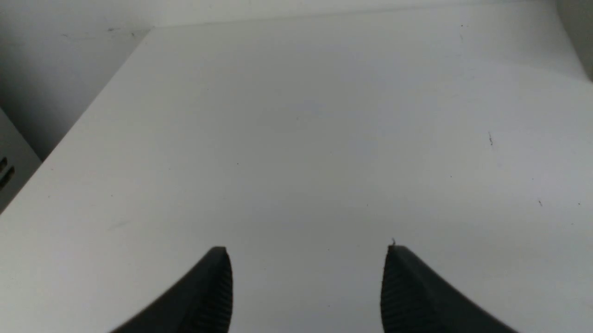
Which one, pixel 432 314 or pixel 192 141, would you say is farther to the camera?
pixel 192 141

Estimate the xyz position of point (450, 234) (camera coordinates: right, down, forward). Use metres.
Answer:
(0.102, 0.042, 0.281)

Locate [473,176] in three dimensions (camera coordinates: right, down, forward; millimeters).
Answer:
(131, 4, 315)

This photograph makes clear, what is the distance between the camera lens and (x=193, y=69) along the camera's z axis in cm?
48.8

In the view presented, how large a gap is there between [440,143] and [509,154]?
51 mm

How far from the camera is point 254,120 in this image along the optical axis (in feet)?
1.315

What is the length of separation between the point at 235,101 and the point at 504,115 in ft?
0.823

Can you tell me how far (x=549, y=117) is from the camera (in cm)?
35.2

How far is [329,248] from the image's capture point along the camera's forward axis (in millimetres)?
284

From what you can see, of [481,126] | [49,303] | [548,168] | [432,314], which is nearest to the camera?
[432,314]

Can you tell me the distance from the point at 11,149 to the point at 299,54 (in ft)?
1.954

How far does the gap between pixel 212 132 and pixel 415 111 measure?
189mm

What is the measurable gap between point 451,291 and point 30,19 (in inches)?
28.82

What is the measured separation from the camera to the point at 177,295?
88mm

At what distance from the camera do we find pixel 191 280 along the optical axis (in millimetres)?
93

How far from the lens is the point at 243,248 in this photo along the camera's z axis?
292mm

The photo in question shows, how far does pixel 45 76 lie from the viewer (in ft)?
2.295

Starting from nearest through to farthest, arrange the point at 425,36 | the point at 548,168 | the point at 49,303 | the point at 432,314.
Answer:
1. the point at 432,314
2. the point at 49,303
3. the point at 548,168
4. the point at 425,36

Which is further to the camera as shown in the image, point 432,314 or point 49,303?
point 49,303

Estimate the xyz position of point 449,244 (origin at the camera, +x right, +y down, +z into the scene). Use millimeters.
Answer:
(99, 48, 275)

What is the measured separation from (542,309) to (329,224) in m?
0.137

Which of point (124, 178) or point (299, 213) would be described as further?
point (124, 178)

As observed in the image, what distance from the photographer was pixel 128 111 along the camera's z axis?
1.439ft
